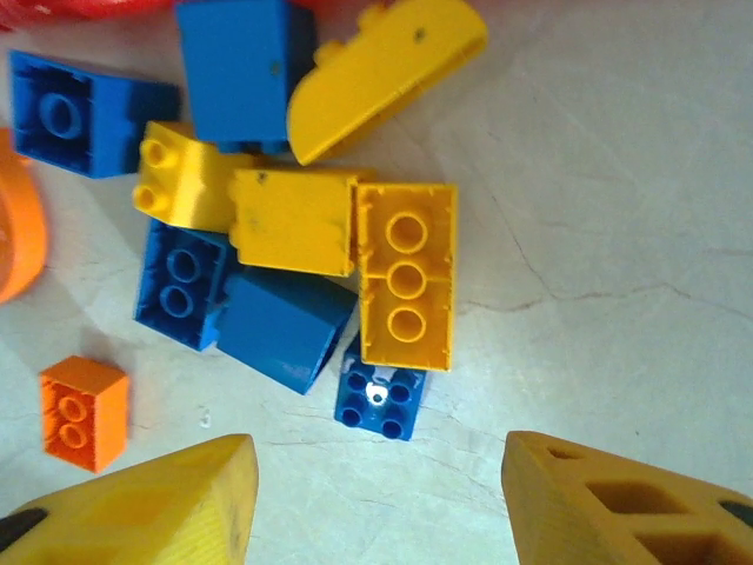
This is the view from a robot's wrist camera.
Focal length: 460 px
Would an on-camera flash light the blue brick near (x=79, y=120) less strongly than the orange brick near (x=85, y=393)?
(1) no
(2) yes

(1) no

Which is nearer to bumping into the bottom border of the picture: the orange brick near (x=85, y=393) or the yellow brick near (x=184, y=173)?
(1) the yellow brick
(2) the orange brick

(2) the orange brick

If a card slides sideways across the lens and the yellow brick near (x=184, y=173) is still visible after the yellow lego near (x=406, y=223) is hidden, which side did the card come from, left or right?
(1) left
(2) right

(2) right

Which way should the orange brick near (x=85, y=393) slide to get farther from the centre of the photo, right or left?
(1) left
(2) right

(1) left

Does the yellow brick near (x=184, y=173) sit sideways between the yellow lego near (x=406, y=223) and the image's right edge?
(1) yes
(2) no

(2) no

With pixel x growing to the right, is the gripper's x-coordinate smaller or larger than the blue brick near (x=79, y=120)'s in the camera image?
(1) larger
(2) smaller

(1) larger

